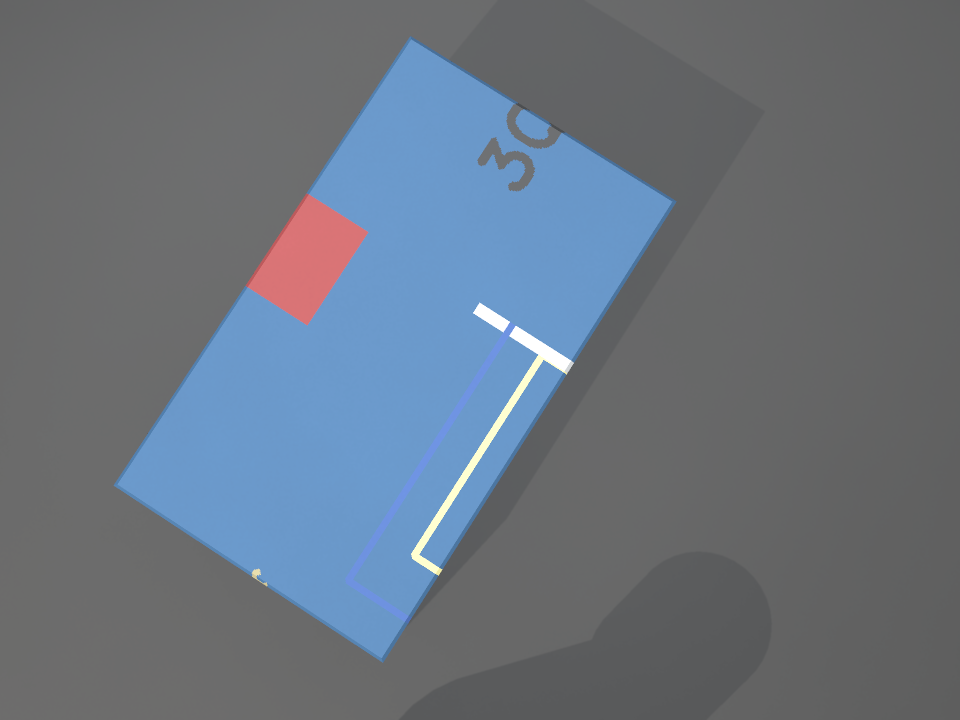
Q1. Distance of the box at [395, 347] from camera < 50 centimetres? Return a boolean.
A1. True

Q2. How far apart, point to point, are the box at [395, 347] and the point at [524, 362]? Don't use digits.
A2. Three centimetres.

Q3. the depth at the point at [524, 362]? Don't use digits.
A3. Twenty-seven centimetres.

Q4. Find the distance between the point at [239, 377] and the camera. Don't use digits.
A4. Twenty-seven centimetres.

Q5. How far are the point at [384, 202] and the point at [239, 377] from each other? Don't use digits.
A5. Five centimetres.

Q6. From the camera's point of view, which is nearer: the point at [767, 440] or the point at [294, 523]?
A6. The point at [294, 523].

